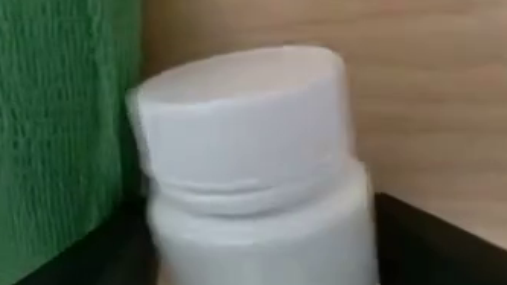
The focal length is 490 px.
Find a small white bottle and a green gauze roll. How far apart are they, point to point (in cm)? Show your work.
Small white bottle: at (247, 195), depth ≈ 8.1 cm
Green gauze roll: at (28, 73), depth ≈ 8.6 cm
Offset across the image ≈ 4.3 cm
Depth offset = 8.6 − 8.1 = 0.5 cm
Total distance = √(offset across the image² + depth offset²) = √(4.3² + 0.5²) = 4.3 cm
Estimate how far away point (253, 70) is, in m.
0.088
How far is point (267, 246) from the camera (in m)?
0.081
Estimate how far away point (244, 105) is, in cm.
7.7
